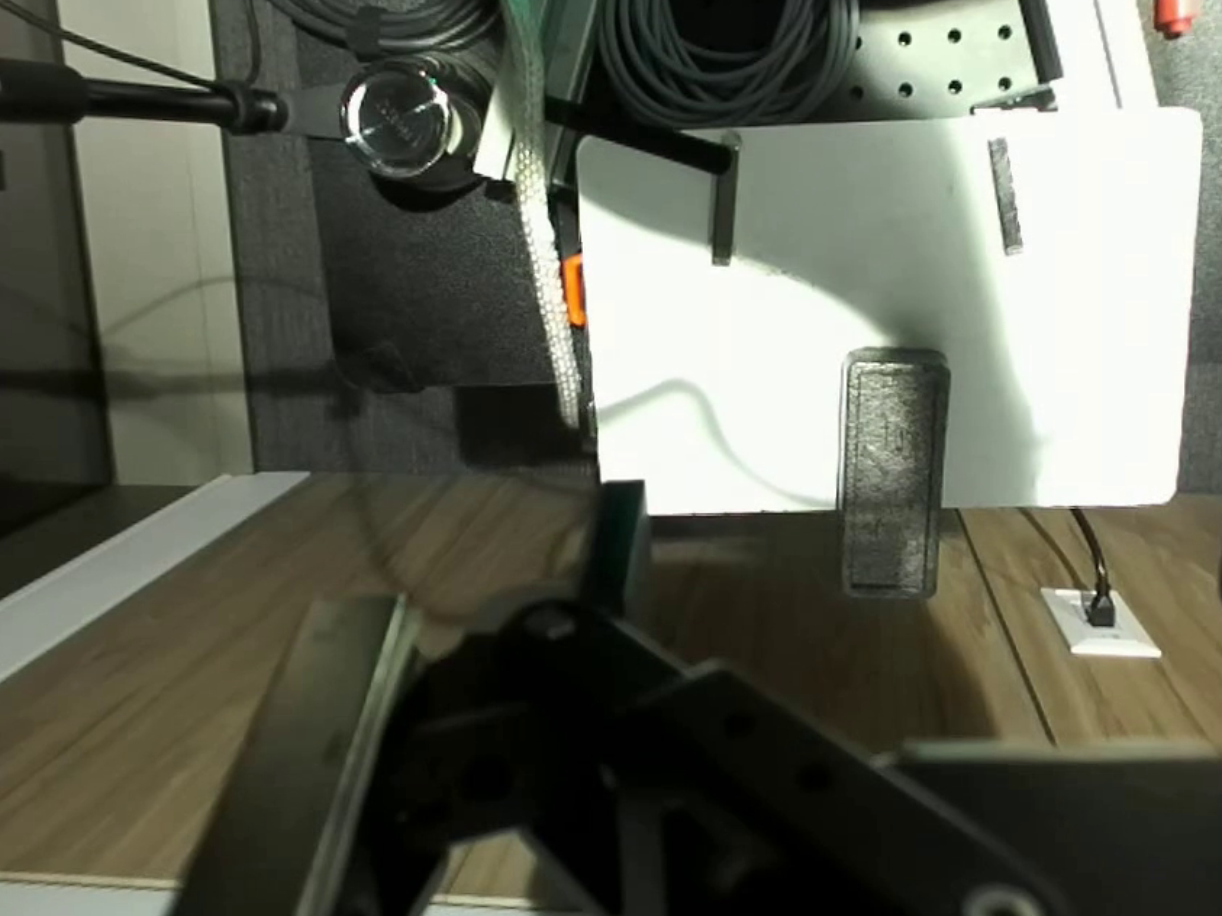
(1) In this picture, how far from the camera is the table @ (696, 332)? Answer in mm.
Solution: about 550 mm
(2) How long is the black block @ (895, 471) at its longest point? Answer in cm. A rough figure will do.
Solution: about 13 cm
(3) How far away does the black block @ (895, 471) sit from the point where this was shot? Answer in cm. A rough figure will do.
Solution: about 56 cm
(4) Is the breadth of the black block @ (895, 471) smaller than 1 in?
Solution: nope
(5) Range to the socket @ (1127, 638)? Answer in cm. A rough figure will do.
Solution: about 108 cm
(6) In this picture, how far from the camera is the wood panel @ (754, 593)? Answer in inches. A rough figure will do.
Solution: about 46 in
